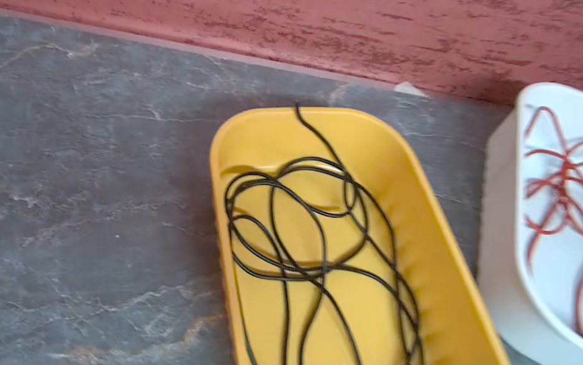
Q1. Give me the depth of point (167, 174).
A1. The camera is separated from point (167, 174) by 361 mm.

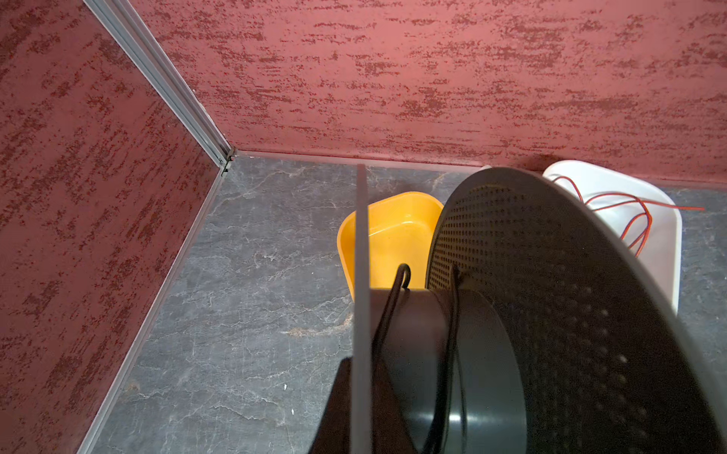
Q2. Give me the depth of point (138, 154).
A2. The camera is separated from point (138, 154) by 418 mm.

